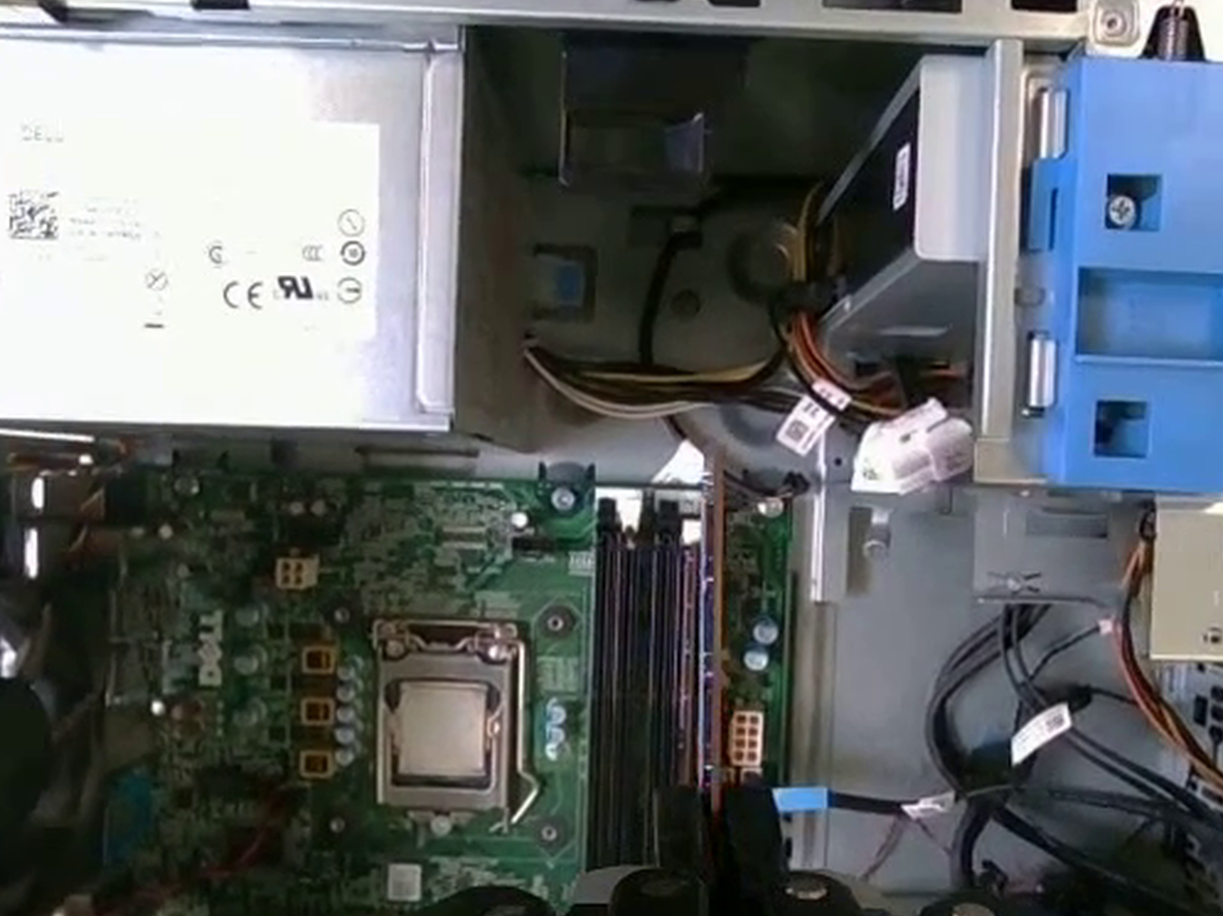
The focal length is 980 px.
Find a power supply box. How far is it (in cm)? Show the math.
Position in the image: (232, 230)
Edge pixels: (187, 427), (196, 33)
Size in pixels = √((196 − 187)² + (427 − 33)²) = 394 px
Actual size ≈ 7.9 cm
Depth = focal length × actual size ÷ size in pixels = 980 × 7.9 ÷ 394 = 19.6 cm
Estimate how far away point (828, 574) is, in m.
0.346
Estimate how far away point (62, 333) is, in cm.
19.5
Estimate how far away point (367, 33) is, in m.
0.192
